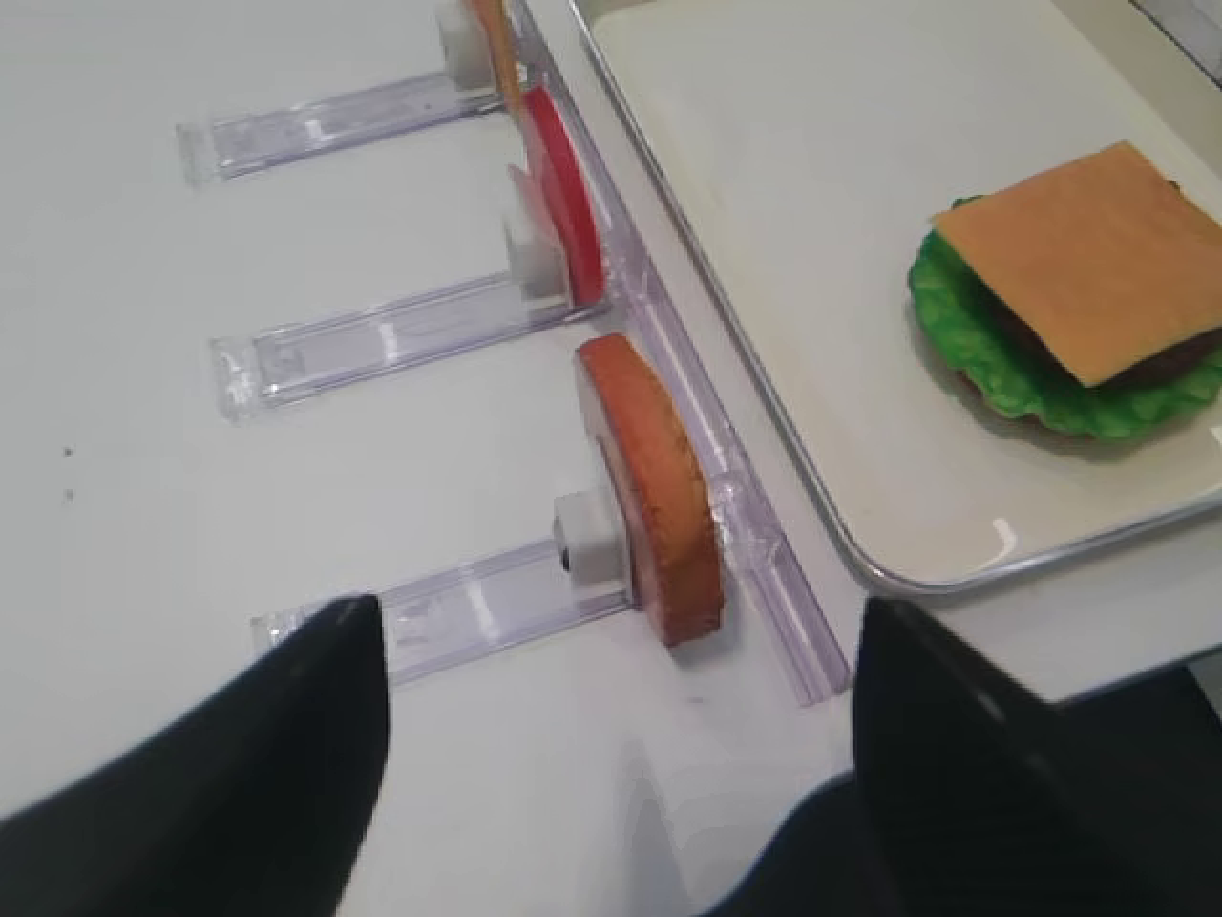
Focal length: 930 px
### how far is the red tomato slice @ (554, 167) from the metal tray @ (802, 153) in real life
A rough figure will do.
153 mm

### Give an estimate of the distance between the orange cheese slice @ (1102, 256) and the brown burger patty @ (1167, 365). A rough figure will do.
45 mm

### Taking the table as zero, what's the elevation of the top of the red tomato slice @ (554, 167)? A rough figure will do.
80 mm

